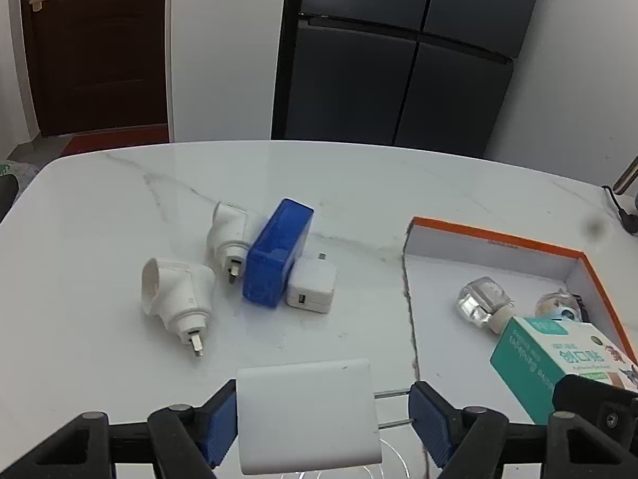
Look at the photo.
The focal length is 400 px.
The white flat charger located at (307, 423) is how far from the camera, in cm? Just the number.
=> 12.9
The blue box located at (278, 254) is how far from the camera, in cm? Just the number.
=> 31.6
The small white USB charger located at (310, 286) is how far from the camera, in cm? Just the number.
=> 33.8
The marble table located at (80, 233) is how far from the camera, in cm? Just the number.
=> 38.0
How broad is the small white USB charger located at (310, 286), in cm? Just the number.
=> 4.0
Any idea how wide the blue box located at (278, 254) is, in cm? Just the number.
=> 3.7
